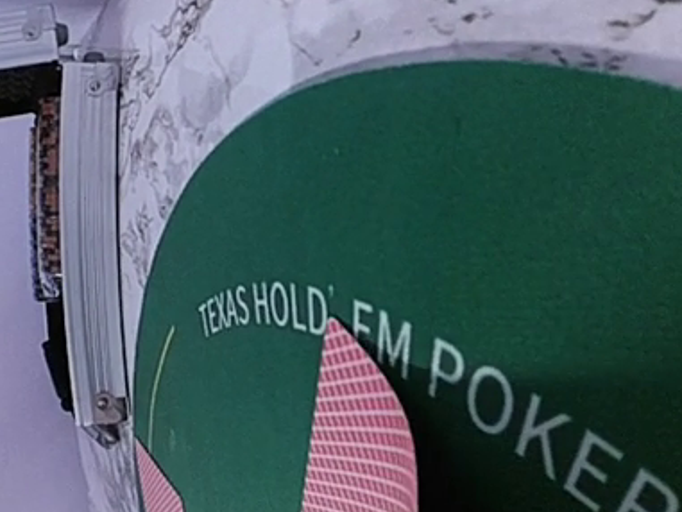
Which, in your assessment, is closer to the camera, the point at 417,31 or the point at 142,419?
the point at 417,31

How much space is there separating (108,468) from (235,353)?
369mm

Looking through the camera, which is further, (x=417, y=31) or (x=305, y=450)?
(x=305, y=450)

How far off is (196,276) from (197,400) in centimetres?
4.6

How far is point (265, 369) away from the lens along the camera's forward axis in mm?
158

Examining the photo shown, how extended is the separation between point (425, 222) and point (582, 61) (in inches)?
1.46

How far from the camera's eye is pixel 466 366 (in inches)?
3.63

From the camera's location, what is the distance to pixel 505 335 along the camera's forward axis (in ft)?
0.28

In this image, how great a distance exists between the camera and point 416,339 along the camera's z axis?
102 millimetres

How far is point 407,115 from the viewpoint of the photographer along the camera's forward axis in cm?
10.2

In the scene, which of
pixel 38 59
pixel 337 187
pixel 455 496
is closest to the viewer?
pixel 455 496

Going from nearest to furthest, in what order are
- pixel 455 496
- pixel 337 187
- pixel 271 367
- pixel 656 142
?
pixel 656 142 < pixel 455 496 < pixel 337 187 < pixel 271 367

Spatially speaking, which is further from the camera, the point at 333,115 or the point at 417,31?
the point at 333,115

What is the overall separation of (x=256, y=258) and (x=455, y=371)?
77 millimetres

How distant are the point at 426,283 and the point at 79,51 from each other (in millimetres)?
299

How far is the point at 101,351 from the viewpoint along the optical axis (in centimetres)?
33.1

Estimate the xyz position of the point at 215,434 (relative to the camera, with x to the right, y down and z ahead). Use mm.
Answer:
(-43, 59, 200)

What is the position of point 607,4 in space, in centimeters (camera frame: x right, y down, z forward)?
(3.3, -3.2, 6.9)

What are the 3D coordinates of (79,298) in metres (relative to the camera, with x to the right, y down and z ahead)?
(-0.146, 0.024, 0.323)

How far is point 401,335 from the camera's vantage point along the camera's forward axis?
0.11 metres

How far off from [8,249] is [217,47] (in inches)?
23.37

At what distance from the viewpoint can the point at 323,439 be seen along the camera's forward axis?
0.431ft

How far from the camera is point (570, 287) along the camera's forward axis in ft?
0.24
